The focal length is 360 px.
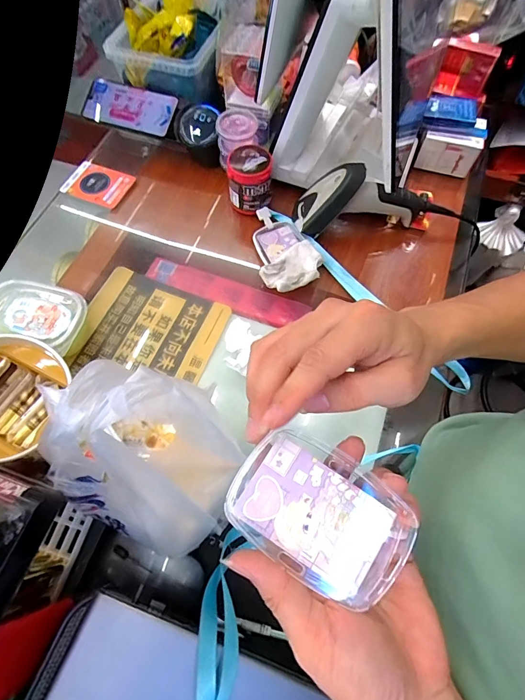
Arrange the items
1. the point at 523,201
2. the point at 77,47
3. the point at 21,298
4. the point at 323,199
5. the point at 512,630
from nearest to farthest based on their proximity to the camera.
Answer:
the point at 512,630
the point at 21,298
the point at 323,199
the point at 523,201
the point at 77,47

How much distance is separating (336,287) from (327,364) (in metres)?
0.35

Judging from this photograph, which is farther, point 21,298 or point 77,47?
point 77,47

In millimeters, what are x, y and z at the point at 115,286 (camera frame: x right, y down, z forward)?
(-223, -96, 549)

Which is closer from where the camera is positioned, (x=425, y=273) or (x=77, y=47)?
(x=425, y=273)

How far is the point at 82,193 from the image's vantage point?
0.58 meters

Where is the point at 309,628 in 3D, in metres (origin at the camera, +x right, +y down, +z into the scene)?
(0.024, 0.142, 0.187)

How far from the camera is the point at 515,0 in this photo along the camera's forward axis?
0.70 meters

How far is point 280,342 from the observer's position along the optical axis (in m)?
0.22

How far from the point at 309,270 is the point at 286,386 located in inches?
13.03

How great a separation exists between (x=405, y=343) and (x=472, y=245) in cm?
49.1

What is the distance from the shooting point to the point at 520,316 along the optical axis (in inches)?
10.86

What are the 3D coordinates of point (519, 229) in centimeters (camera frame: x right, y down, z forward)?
(65.3, -30.7, 92.6)

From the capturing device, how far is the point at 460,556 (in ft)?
0.83

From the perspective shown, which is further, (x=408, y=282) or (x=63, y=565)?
(x=408, y=282)

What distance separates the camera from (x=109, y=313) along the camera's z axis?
538mm

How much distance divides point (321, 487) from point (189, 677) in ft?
0.68

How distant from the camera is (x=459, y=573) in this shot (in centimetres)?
24.9

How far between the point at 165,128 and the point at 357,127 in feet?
1.04

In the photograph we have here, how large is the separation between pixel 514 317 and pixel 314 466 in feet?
0.63

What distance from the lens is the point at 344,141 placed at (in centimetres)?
59.0

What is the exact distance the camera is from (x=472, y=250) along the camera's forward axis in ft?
1.98

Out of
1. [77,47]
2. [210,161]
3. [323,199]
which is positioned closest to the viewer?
[323,199]
